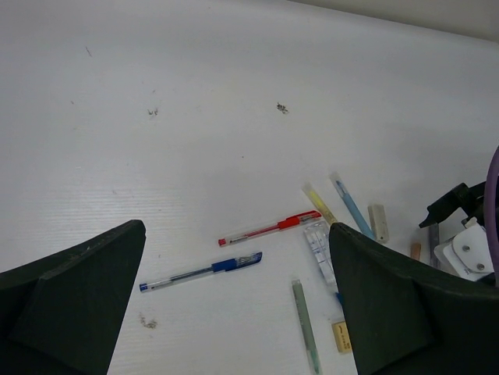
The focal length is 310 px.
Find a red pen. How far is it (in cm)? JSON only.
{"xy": [295, 220], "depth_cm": 41.2}
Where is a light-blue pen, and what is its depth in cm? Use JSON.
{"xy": [341, 191], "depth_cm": 45.6}
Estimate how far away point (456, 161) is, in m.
0.548
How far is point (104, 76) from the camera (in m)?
0.427
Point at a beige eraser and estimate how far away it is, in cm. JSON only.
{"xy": [340, 331], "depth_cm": 36.9}
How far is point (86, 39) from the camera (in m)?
0.443
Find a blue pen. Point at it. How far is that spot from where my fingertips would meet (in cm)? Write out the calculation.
Where the fingertips would meet: pixel (235, 227), depth ≈ 14.9 cm
Blue pen: pixel (235, 263), depth ≈ 37.1 cm
Forward = object depth − fingertip depth = 37.1 − 14.9 = 22.2 cm
Right of the fingertips ≈ -0.8 cm
Down from the fingertips ≈ 7.0 cm
Straight-line distance = √(forward² + right² + down²) = √(22.2² + (-0.8)² + 7.0²) = 23.3 cm
